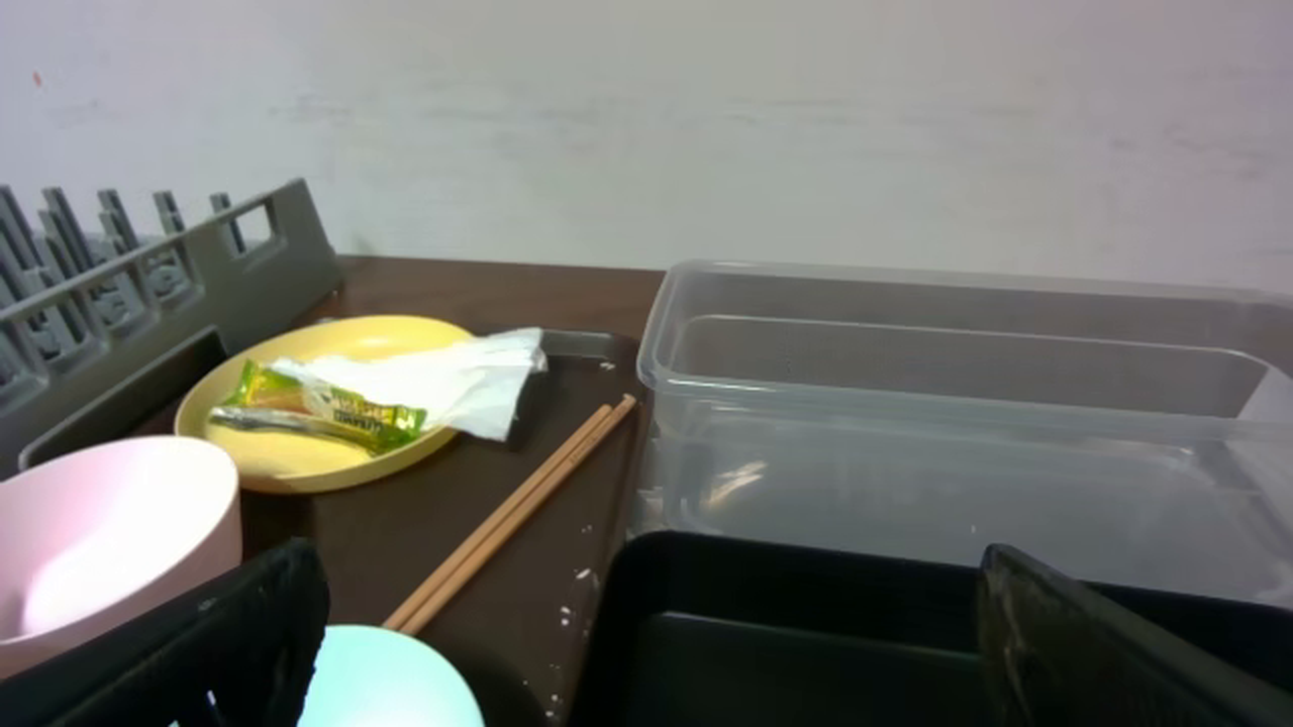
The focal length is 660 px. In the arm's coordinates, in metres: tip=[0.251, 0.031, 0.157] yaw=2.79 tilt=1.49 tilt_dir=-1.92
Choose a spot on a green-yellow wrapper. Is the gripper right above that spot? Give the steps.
Green-yellow wrapper: pixel (378, 427)
Spot straight below the gripper: below the picture
Offset right in the picture: about -0.161 m
Offset up in the picture: about 0.249 m
Picture right, in the arm's axes = (cos(yaw), sin(yaw)) = (cos(2.79), sin(2.79)) = (-0.939, 0.344)
Picture up, in the arm's axes = (-sin(yaw), cos(yaw)) = (-0.344, -0.939)
Move = offset right * picture right + offset up * picture up = -0.161 * (-0.939, 0.344) + 0.249 * (-0.344, -0.939) = (0.066, -0.289) m
Goal = tip + move = (0.251, 0.031) + (0.066, -0.289) = (0.317, -0.258) m
Distance to move = sqrt(0.066^2 + (-0.289)^2) = 0.296 m
Lined up (within 0.02 m)? 0.296 >= 0.02, so no
